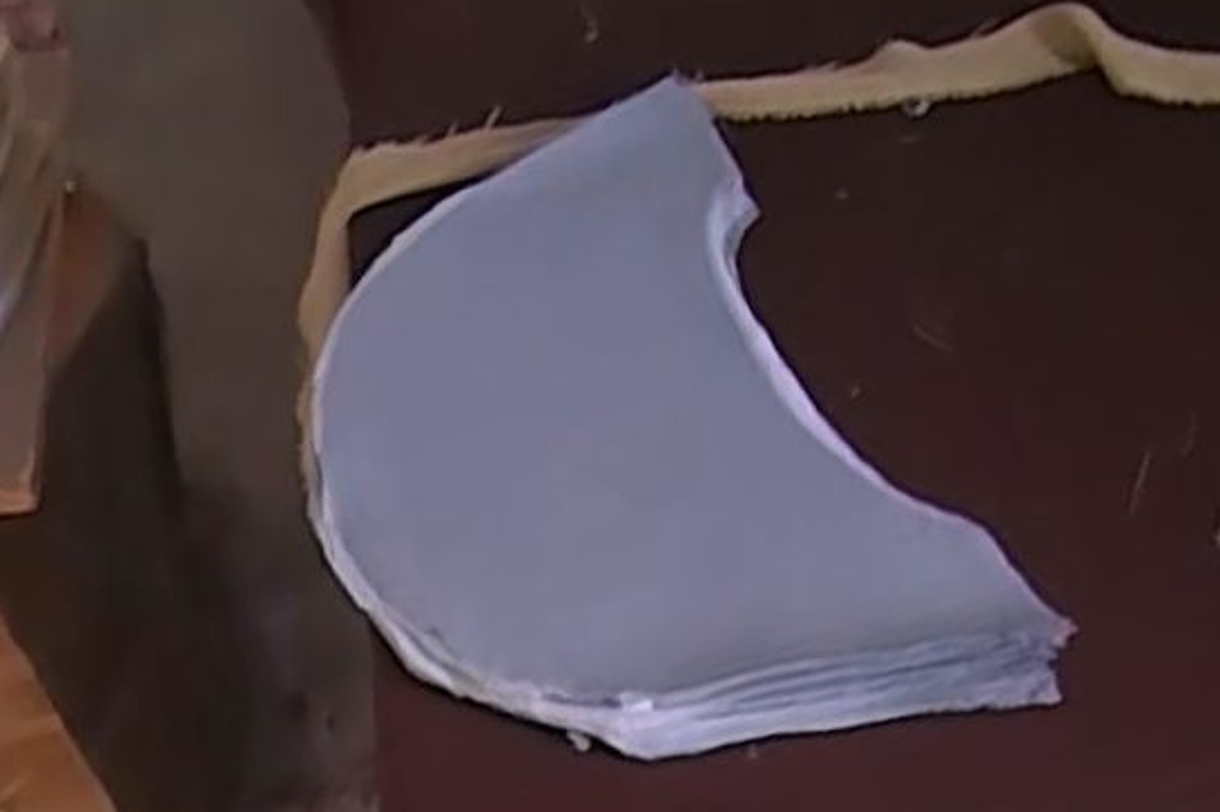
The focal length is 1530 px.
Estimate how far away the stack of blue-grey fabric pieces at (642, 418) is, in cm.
56.4
